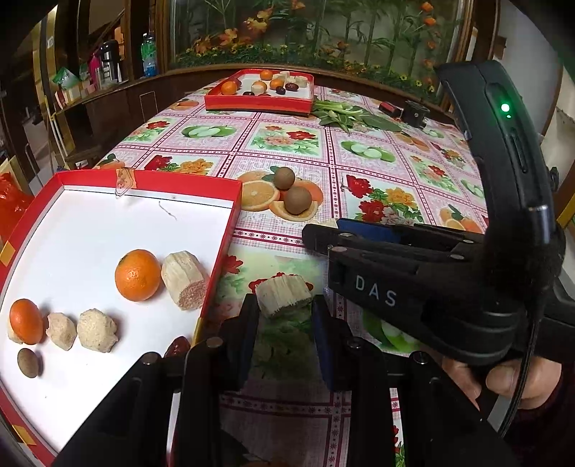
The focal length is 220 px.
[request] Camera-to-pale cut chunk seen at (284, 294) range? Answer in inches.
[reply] ~4.3 inches
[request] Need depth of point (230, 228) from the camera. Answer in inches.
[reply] ~6.1 inches
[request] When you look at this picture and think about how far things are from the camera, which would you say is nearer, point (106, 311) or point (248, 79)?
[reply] point (106, 311)
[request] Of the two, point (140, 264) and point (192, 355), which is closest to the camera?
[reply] point (192, 355)
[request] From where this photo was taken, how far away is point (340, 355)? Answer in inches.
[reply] ~2.9 inches
